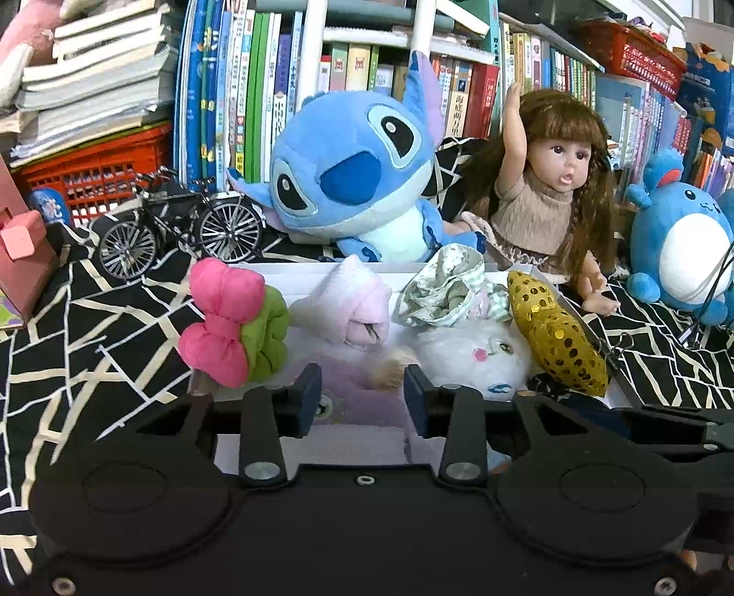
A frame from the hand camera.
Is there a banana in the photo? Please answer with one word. No
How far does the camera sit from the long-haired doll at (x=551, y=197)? 32.1 centimetres
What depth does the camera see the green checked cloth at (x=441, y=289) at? 25.3 centimetres
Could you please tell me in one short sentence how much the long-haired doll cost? I can't tell the doll's price from the photo.
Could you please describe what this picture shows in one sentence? A black gripper is held over a shallow white box of soft, colourful items, with plush toys, a long-haired doll, a model bicycle and shelves of books behind it.
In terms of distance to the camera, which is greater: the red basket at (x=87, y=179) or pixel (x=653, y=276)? pixel (x=653, y=276)
